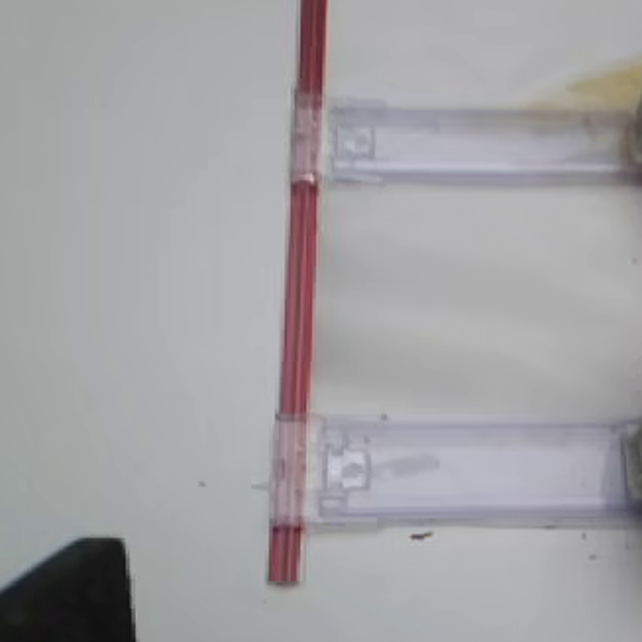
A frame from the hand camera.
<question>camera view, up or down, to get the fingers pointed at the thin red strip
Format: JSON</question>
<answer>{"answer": "up"}</answer>
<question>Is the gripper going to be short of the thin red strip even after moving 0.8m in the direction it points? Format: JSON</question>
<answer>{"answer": false}</answer>
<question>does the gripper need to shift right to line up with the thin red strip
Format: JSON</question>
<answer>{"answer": false}</answer>
